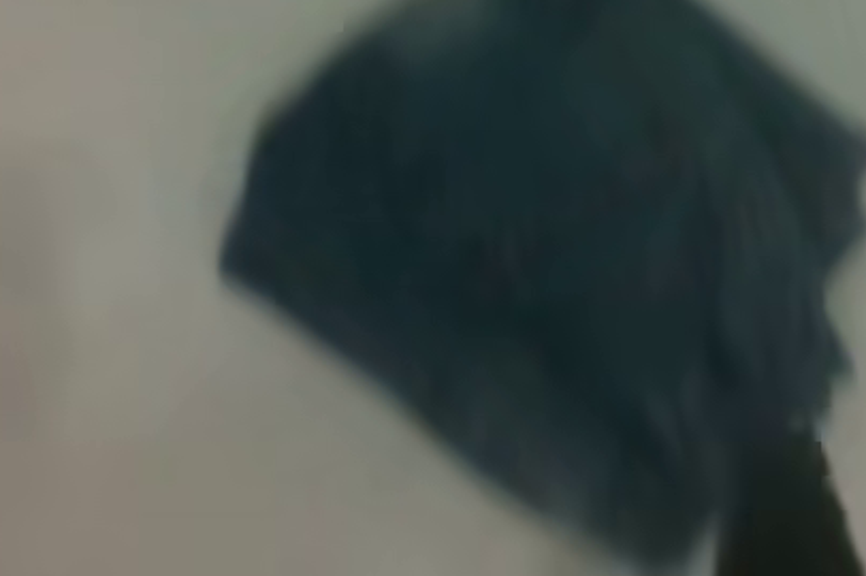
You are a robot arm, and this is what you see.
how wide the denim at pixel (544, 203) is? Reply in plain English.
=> Roughly 27.1 cm.
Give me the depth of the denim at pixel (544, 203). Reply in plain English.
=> The camera is 59.1 cm from the denim at pixel (544, 203).
